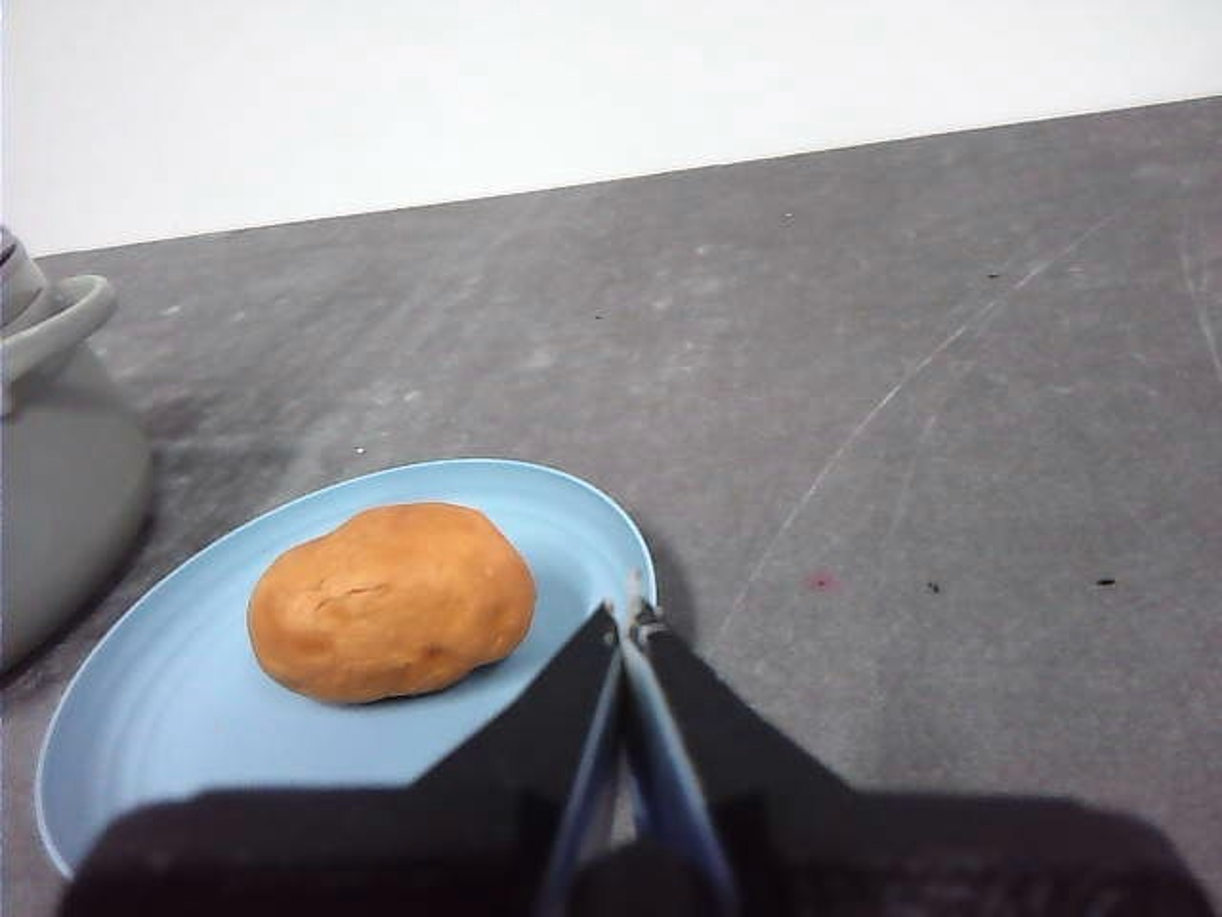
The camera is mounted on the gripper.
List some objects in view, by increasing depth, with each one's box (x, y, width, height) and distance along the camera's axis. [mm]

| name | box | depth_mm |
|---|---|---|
| light blue plate | [36, 458, 619, 417] | 298 |
| gray pot | [0, 231, 149, 438] | 336 |

